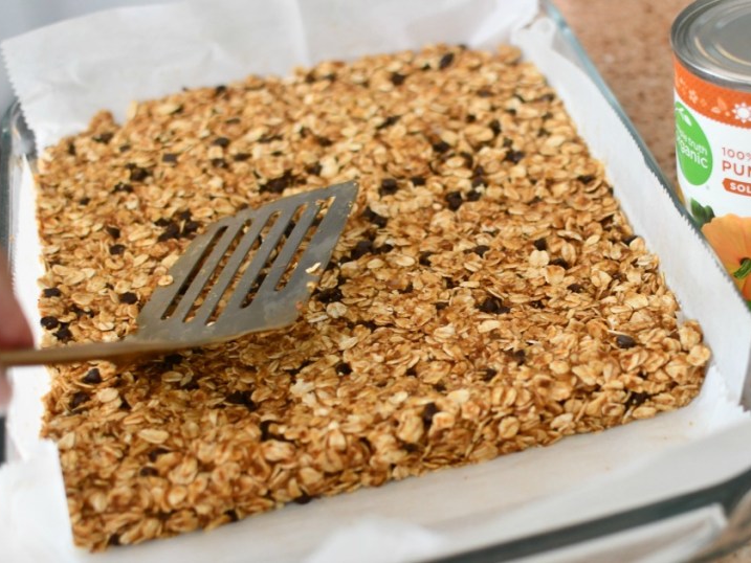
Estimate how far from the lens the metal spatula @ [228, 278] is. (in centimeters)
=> 59 cm.
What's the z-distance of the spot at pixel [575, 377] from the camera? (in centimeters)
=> 56 cm.
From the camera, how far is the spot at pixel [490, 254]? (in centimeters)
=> 62 cm.
